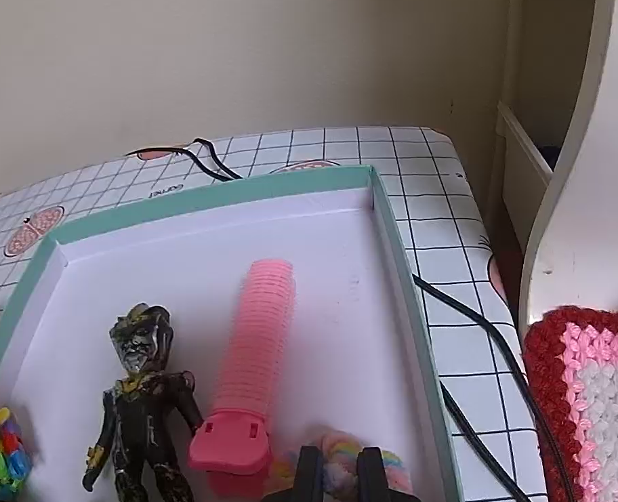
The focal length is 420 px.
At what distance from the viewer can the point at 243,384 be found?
145 mm

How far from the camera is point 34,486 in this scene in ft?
0.47

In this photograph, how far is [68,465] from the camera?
0.495 ft

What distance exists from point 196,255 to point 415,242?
0.428 ft

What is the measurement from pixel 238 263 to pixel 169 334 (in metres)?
0.07

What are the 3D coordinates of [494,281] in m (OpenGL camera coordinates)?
(0.099, -0.013, -0.209)

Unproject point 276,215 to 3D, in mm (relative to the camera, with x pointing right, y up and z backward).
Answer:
(-21, 23, -263)

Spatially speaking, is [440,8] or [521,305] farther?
[440,8]

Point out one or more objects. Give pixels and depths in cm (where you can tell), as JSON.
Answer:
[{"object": "pastel rainbow fuzzy toy", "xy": [337, 461]}, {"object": "crocheted mat", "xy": [598, 413], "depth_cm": 14.9}]

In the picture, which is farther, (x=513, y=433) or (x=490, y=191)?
(x=490, y=191)

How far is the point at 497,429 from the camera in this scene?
145 mm

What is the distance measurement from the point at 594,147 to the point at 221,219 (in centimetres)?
21.1

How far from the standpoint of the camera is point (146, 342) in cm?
16.1

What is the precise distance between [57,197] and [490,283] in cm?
40.3

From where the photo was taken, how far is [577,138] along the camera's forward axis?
0.14m

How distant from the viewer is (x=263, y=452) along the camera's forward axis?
0.12 m

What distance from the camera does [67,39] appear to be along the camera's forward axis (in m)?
0.39

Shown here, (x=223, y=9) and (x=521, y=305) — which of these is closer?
(x=521, y=305)
